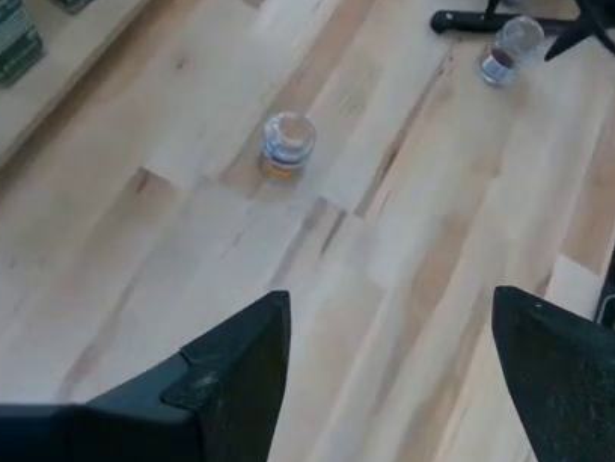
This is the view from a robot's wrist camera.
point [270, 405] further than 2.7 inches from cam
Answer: Yes
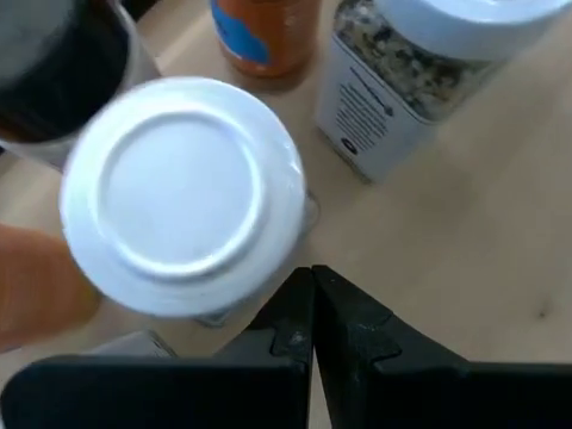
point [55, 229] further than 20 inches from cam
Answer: No
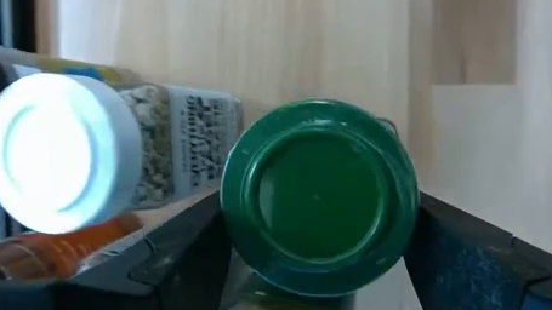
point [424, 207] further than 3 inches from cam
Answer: Yes
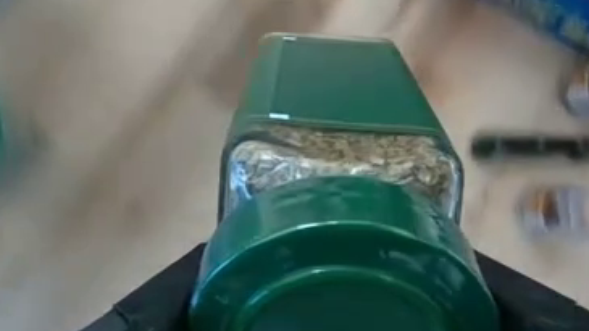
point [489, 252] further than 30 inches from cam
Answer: No
